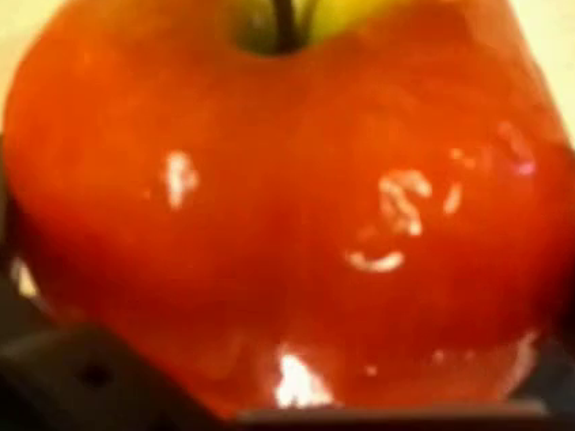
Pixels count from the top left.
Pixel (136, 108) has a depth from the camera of 0.13m.
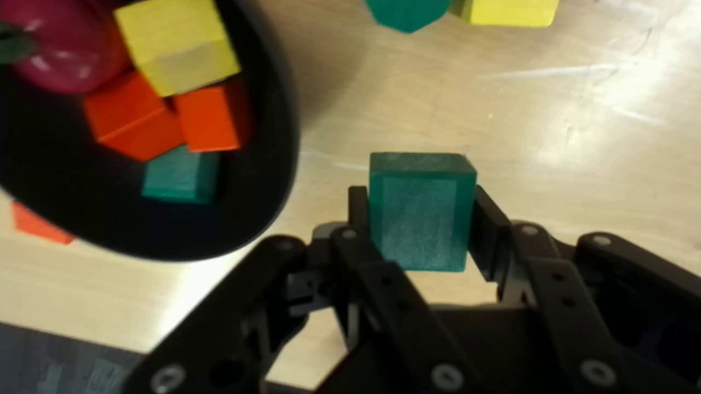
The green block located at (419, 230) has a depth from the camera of 0.15m.
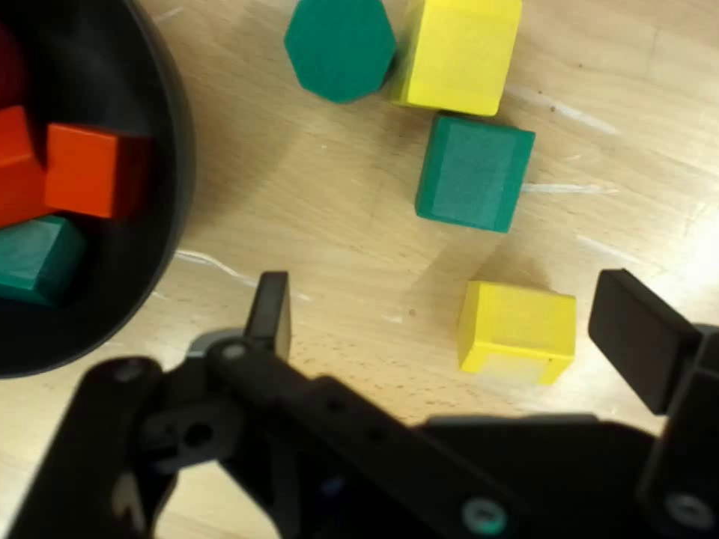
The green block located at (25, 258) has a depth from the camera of 0.23m.
